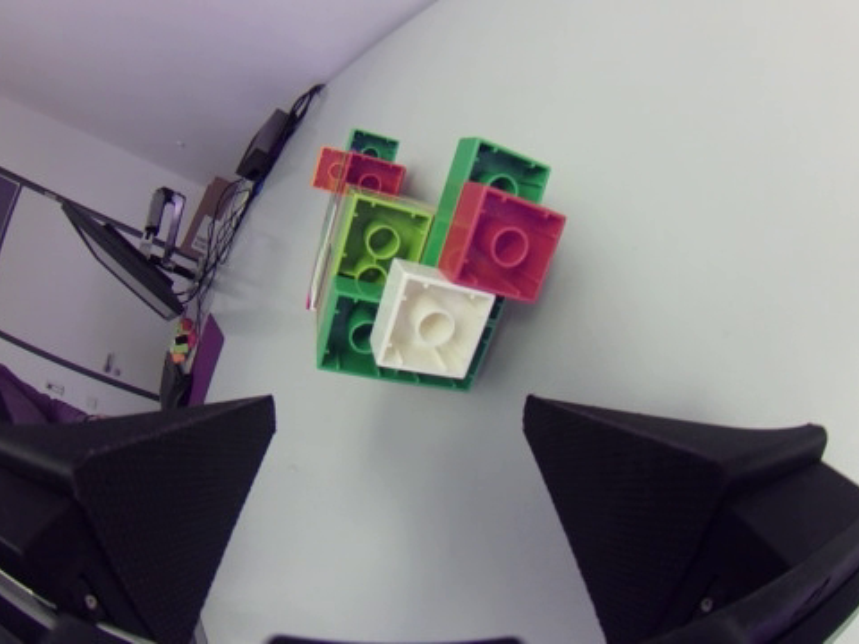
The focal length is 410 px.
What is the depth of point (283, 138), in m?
0.83
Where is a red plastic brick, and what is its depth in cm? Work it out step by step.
Position in the image: (501, 240)
Opposite edges: (485, 290), (516, 196)
Size in the image = √((516 − 485)² + (290 − 196)²) = 99 px
Physical size ≈ 3.2 cm
Depth = focal length × physical size ÷ size in the image = 410 × 3.2 ÷ 99 = 13.3 cm
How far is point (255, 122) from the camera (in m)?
1.13
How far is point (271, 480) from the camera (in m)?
0.31
